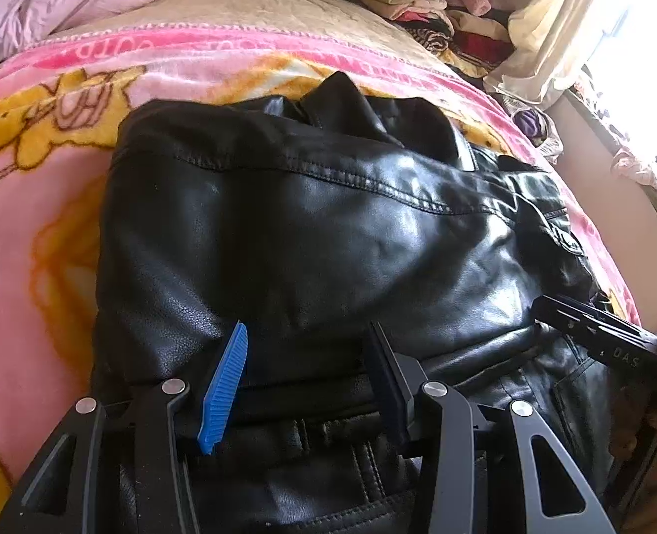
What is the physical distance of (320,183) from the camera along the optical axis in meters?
0.144

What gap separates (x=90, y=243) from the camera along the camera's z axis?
128 mm

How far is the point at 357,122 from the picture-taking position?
0.732ft

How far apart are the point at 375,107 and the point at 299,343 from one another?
27.8 cm

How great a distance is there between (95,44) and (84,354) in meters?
0.408

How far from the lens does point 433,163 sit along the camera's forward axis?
20.2 centimetres

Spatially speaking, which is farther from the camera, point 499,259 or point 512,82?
point 512,82

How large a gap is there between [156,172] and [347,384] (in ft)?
0.412

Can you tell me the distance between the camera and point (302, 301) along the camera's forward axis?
0.393 ft

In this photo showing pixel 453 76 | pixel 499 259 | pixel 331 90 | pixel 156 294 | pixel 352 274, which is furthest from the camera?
pixel 453 76

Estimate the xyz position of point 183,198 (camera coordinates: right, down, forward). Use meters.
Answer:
(-0.062, -0.029, 0.119)

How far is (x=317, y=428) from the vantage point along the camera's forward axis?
105 millimetres

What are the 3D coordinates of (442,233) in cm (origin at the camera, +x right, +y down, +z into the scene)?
(6.8, -1.9, 17.2)

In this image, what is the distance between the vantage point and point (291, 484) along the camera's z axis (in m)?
0.097

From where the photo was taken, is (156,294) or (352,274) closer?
(156,294)

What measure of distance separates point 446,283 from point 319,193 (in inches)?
3.21

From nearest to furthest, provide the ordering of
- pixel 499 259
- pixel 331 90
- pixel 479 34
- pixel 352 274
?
1. pixel 352 274
2. pixel 499 259
3. pixel 331 90
4. pixel 479 34

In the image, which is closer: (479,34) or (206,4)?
(206,4)

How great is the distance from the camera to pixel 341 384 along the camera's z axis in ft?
0.377

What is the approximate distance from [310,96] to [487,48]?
1670 mm

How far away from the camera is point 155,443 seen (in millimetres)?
52

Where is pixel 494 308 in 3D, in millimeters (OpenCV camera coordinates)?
(102, 25, 166)

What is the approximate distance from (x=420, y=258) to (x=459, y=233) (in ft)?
0.137
